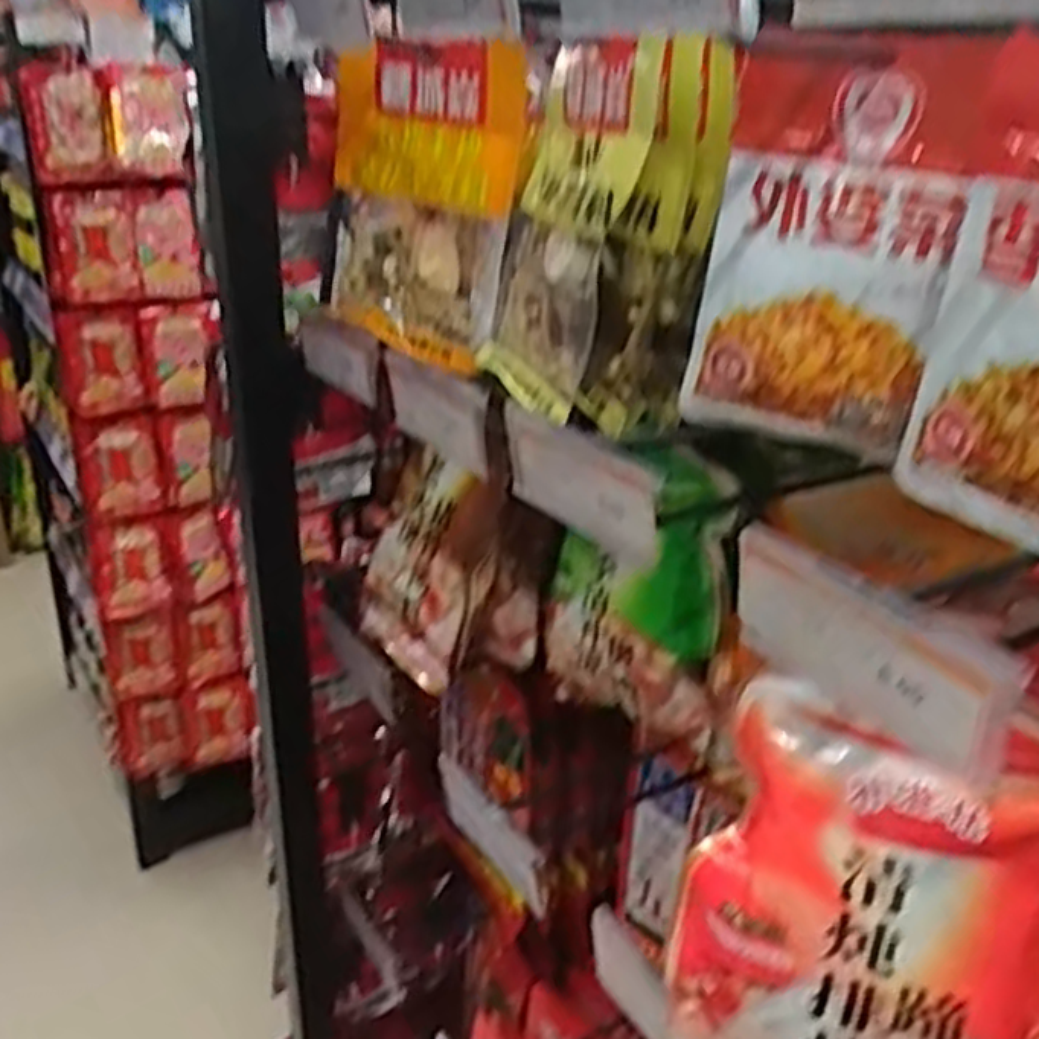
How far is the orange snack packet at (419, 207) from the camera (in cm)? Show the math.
Edges: (462, 39), (454, 372)
Physical span: about 20.3 cm
Span in pixels = sqrt((462 - 454)^2 + (372 - 39)^2) = 333 px
Focal length: about 1030 px
Depth = focal length * physical span / span in pixels = 1030 * 20.3 / 333 = 62.8 cm
